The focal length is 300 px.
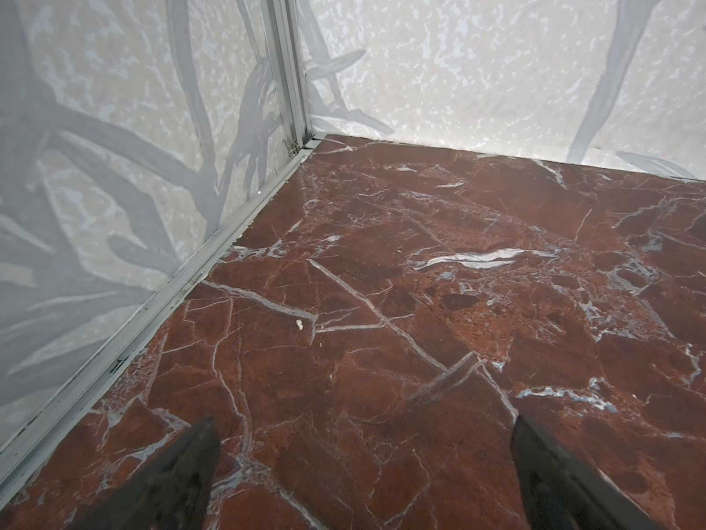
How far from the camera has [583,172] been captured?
1.092 feet

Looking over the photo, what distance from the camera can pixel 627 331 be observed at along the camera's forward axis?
7.86 inches

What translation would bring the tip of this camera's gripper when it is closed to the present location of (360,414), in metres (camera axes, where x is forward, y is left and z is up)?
(0.082, -0.002, -0.032)

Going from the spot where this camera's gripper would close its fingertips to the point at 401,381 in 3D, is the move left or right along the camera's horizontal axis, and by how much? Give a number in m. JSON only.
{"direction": "right", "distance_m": 0.028}

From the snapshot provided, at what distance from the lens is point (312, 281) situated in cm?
24.6

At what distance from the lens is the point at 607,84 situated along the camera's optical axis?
31.9 centimetres

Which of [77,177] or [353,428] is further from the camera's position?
[77,177]

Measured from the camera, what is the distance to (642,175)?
12.75 inches

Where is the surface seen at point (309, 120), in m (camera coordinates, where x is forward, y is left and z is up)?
(0.462, 0.066, 0.209)

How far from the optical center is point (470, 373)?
18.7 cm

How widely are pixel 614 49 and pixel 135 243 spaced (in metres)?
0.52

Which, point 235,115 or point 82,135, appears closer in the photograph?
point 82,135

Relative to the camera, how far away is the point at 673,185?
0.31 m

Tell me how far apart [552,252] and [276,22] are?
0.40 m

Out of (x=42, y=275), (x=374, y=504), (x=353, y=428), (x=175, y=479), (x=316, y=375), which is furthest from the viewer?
(x=42, y=275)

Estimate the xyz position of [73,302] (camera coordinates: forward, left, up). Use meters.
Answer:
(0.248, 0.223, -0.028)

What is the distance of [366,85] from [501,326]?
1.150 ft

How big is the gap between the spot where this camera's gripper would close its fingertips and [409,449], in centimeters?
8.5

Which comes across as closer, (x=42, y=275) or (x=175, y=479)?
(x=175, y=479)

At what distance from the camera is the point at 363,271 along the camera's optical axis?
251 millimetres

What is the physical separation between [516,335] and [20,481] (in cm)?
29.9

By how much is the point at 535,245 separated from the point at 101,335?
0.39 meters

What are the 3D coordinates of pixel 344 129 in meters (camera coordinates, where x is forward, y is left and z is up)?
(0.461, 0.011, 0.196)

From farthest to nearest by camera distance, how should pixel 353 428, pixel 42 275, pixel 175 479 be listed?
pixel 42 275, pixel 353 428, pixel 175 479

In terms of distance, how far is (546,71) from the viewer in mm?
331

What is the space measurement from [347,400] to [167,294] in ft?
0.76

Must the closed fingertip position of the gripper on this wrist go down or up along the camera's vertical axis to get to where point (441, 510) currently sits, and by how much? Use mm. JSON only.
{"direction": "down", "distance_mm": 61}
